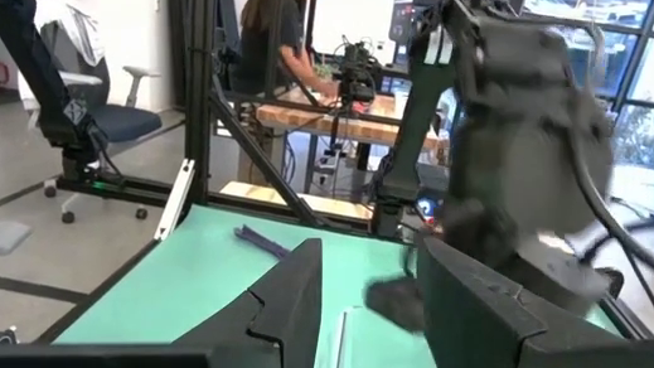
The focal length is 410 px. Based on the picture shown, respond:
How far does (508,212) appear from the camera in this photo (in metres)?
0.202

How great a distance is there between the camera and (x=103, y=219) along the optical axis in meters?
2.289

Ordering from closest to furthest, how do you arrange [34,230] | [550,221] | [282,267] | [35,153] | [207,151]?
[282,267], [550,221], [207,151], [34,230], [35,153]

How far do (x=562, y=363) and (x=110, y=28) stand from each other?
4157mm

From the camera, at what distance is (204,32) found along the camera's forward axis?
0.631 m

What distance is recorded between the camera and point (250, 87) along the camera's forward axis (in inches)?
73.86

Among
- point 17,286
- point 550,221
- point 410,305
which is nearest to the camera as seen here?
point 550,221

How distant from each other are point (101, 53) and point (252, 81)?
1.039 meters

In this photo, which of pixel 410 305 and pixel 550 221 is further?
pixel 410 305

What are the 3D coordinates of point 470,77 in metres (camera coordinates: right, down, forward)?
(0.087, -0.065, 0.241)

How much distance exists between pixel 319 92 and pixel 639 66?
351.7cm

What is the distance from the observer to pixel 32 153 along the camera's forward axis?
299.0 cm

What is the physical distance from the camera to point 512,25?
0.835ft

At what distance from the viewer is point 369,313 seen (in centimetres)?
40.7

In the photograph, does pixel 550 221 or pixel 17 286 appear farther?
pixel 17 286

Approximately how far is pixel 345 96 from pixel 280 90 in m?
0.340

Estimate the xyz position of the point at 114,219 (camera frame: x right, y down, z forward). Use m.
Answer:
(-1.201, 0.203, 2.299)

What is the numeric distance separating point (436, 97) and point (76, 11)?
2263 mm

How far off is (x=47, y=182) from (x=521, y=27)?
9.385 feet

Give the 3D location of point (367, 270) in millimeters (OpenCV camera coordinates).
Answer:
(63, 134, 622)

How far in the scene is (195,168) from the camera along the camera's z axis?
71.3 cm

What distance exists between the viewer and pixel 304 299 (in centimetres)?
7.4

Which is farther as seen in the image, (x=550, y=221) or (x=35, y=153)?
(x=35, y=153)
